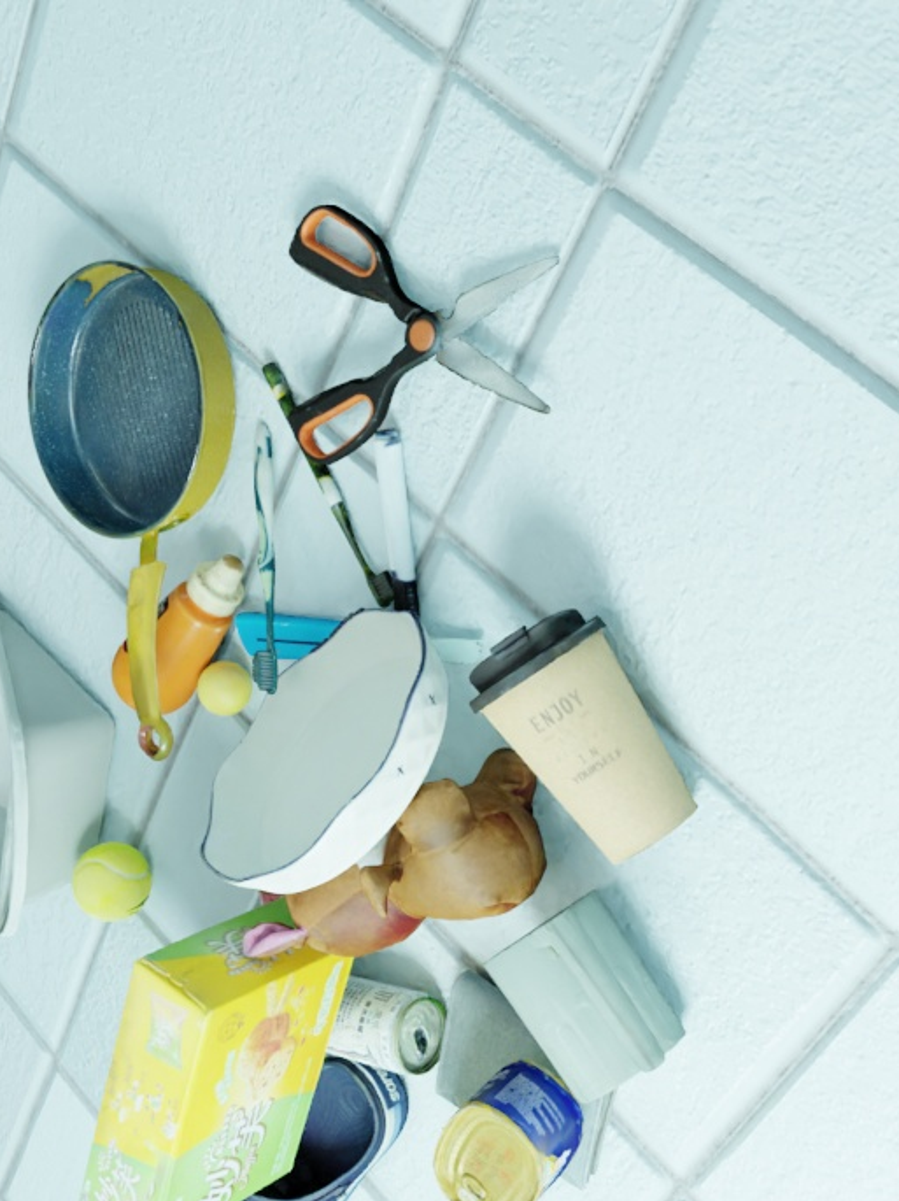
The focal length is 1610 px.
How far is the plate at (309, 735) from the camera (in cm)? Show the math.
Edges: (413, 617), (235, 886)
Real size across the view ≈ 20.3 cm
Apparent size = √((413 - 235)² + (886 - 617)²) = 323 px
Distance = focal length · real size / apparent size = 1610 · 20.3 / 323 = 101.2 cm
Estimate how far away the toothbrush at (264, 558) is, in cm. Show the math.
Edges: (266, 425), (264, 693)
Real size across the view ≈ 18.2 cm
Apparent size = √((266 - 264)² + (693 - 425)²) = 268 px
Distance = focal length · real size / apparent size = 1610 · 18.2 / 268 = 109.3 cm
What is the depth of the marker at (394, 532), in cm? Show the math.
Edges: (387, 428), (405, 611)
Real size across the view ≈ 11.9 cm
Apparent size = √((405 - 387)² + (611 - 428)²) = 184 px
Distance = focal length · real size / apparent size = 1610 · 11.9 / 184 = 104.1 cm
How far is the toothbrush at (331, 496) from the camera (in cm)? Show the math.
Edges: (267, 361), (390, 608)
Real size across the view ≈ 18.5 cm
Apparent size = √((390 - 267)² + (608 - 361)²) = 276 px
Distance = focal length · real size / apparent size = 1610 · 18.5 / 276 = 107.9 cm
